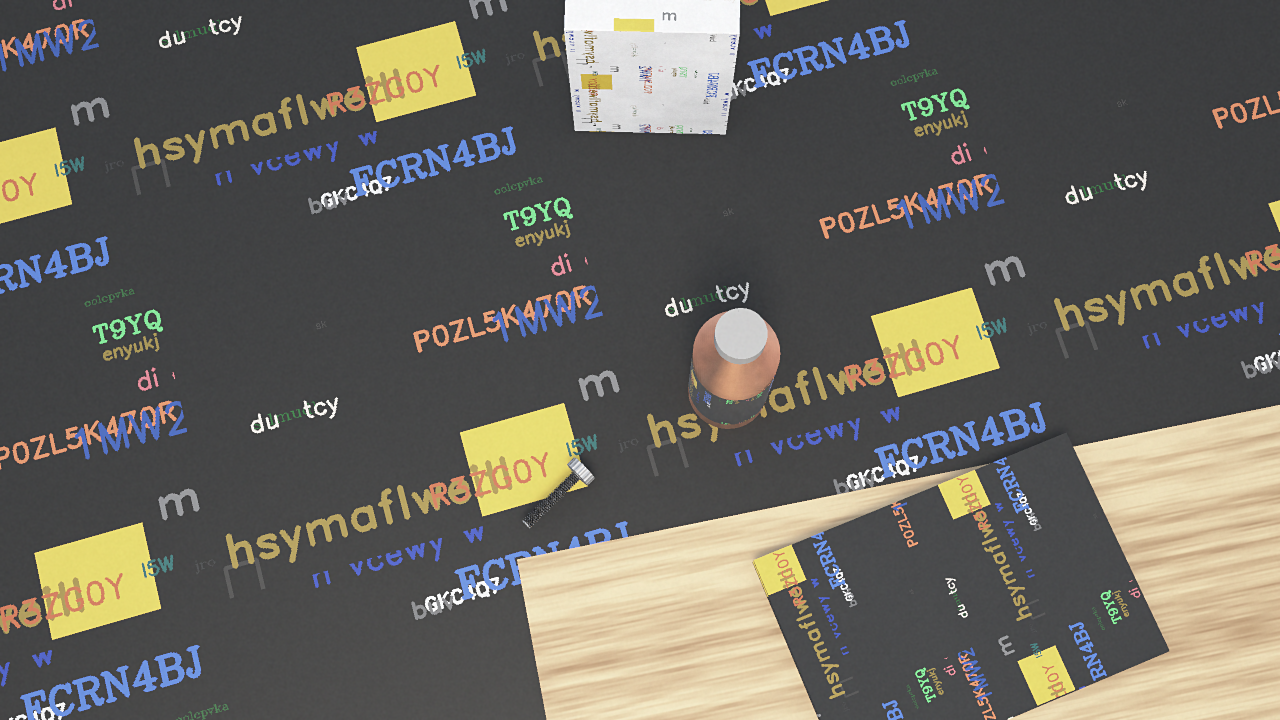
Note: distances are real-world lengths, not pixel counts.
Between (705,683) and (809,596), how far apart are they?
0.086m

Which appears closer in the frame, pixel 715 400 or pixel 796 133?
pixel 715 400

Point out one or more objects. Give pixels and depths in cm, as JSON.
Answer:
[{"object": "bolt", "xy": [561, 490], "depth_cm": 104.7}]

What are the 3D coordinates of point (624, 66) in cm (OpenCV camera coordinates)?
(-1.0, -18.1, 100.9)

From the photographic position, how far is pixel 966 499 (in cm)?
104.6

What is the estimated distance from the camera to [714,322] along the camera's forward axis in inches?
37.97

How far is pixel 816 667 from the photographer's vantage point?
1.022m

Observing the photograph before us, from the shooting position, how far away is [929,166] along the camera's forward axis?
3.645 ft

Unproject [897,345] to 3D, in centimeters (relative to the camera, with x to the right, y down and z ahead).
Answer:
(17.1, -1.0, 108.2)

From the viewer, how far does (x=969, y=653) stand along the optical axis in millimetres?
1024

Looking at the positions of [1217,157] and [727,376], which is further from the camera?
[1217,157]

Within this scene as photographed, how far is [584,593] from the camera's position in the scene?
1.043 meters

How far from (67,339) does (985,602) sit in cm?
62.3

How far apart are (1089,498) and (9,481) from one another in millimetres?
698

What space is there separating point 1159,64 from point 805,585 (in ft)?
1.446

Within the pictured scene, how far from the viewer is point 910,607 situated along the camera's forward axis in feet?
3.380

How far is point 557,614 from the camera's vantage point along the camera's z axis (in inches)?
40.93

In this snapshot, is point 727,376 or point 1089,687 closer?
point 727,376
